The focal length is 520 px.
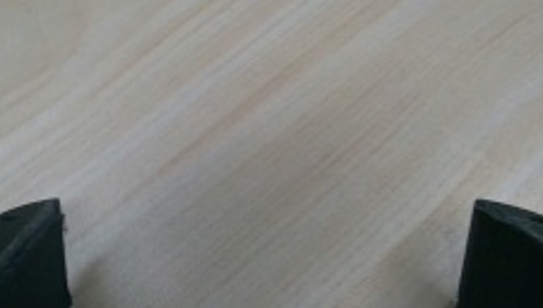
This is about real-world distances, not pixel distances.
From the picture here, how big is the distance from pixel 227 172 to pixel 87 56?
0.168 ft

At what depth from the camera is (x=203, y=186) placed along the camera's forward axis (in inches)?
4.87

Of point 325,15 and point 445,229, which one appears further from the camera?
point 325,15

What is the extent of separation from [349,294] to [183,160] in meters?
0.05

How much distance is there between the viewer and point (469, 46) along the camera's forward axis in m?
0.15

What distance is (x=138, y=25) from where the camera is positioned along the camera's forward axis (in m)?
0.15

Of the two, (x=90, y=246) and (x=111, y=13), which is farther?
(x=111, y=13)

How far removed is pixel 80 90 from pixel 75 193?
0.03m

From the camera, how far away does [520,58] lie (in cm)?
15.0

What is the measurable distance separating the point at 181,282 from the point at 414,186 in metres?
0.06

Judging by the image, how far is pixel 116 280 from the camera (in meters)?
0.11

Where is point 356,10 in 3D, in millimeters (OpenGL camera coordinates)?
(23, 40, -154)

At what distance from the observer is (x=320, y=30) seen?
15.0 centimetres

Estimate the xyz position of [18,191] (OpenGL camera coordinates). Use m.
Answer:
(-0.061, -0.009, -0.119)

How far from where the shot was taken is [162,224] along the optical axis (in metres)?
0.12

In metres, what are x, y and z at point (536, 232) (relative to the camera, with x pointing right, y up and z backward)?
(0.040, -0.012, -0.082)

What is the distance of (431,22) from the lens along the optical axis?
0.15 metres

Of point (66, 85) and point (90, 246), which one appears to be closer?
point (90, 246)

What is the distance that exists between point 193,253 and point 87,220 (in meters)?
0.03

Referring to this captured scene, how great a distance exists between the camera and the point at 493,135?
13.7 cm

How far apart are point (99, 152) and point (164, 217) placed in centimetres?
2.4
